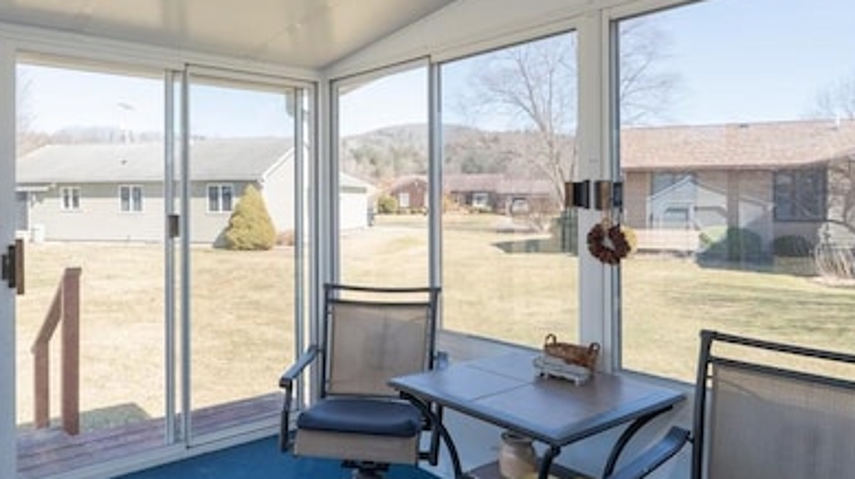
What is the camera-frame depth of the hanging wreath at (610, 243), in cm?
250.6
